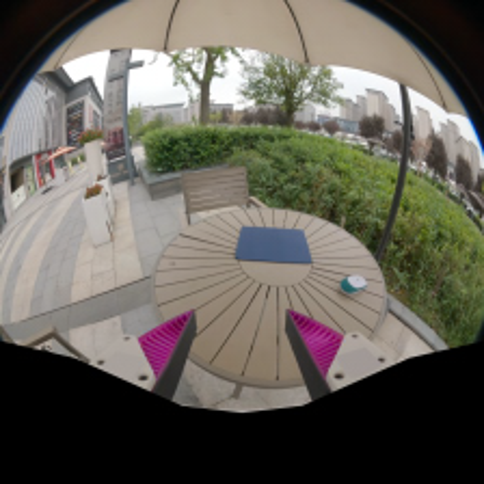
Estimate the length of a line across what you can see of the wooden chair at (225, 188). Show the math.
True span ≈ 44.2 cm
Edge pixels: (187, 198), (246, 184)
Span in the image = √((246 − 187)² + (198 − 184)²) = 61 px
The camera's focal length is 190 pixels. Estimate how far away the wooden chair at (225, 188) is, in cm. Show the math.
Depth = focal length × true span ÷ span in the image = 190 × 44.2 ÷ 61 = 137.7 cm
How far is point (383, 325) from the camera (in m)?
1.07
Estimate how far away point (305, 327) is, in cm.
12.2
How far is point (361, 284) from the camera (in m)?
0.47
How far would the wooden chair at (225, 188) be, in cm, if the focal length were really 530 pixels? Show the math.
Depth = focal length × true span ÷ span in the image = 530 × 44.2 ÷ 61 = 384.0 cm
